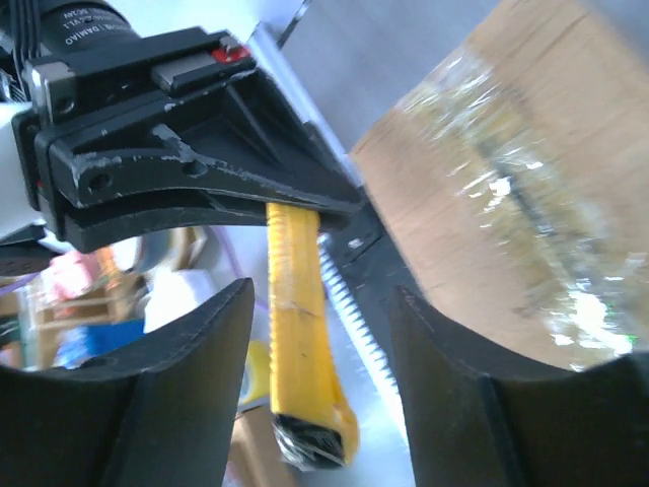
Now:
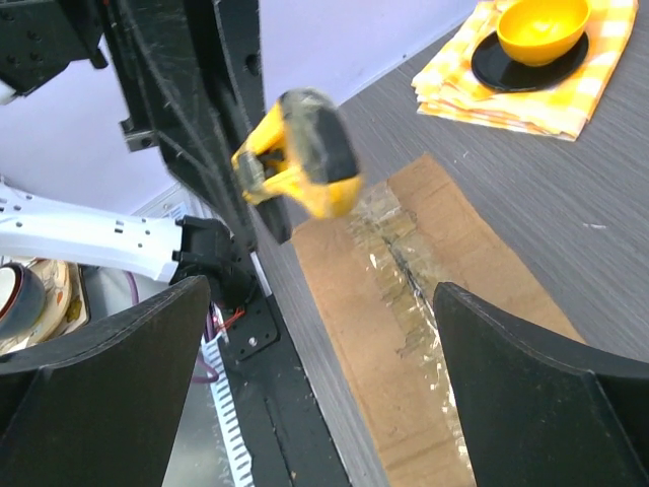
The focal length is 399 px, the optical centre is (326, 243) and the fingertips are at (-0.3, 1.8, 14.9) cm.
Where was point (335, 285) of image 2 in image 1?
[421, 222]
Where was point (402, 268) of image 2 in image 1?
[509, 194]
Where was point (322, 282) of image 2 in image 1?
[405, 219]
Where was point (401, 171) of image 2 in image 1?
[491, 16]
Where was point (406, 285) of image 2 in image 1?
[518, 220]
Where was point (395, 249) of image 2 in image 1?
[497, 164]
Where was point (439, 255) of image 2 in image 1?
[569, 161]
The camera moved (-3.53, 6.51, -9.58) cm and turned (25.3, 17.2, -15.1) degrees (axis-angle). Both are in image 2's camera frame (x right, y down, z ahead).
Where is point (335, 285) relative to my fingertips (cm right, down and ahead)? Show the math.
Match in image 1: (421, 222)
Lens distortion: small
Corrected for the turn = (421, 222) rotated by (-25.3, -17.2, 15.1) degrees = (279, 415)
Shift in y = 415 - 285 = 130 px
Pixels from centre = 415 - 243 = 172 px
Depth = (focal length · move down - pixels from centre · move ahead) / shift = (399 · 6.51 - 172 · (-9.58)) / 130 = (2597.49 - (-1647.76)) / 130 = 4245.25 / 130 = 32.7 cm
Right of the camera = (x - centre x) · depth / focal length = (335 - 326) · 32.7 / 399 = 0.7 cm
Down from the camera = (y - centre y) · depth / focal length = (285 - 243) · 32.7 / 399 = 3.4 cm
Offset = (right, down, depth) - fingertips = (0.7, 3.4, 32.7) - (-0.3, 1.8, 14.9) = (1.0, 1.6, 17.8) cm
Between the fingers? no
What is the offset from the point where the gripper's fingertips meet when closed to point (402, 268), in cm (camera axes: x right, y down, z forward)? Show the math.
Match in image 1: (509, 194)
Lens distortion: small
Corrected for the turn = (509, 194) rotated by (-25.3, -17.2, 15.1) degrees = (368, 405)
Shift in y = 405 - 268 = 137 px
Pixels from centre = 405 - 243 = 162 px
Depth = (focal length · move down - pixels from centre · move ahead) / shift = (399 · 6.51 - 162 · (-9.58)) / 137 = (2597.49 - (-1551.96)) / 137 = 4149.45 / 137 = 30.3 cm
Right of the camera = (x - centre x) · depth / focal length = (402 - 326) · 30.3 / 399 = 5.8 cm
Down from the camera = (y - centre y) · depth / focal length = (268 - 243) · 30.3 / 399 = 1.9 cm
Offset = (right, down, depth) - fingertips = (5.8, 1.9, 30.3) - (-0.3, 1.8, 14.9) = (6.1, 0.1, 15.4) cm
Between the fingers? no
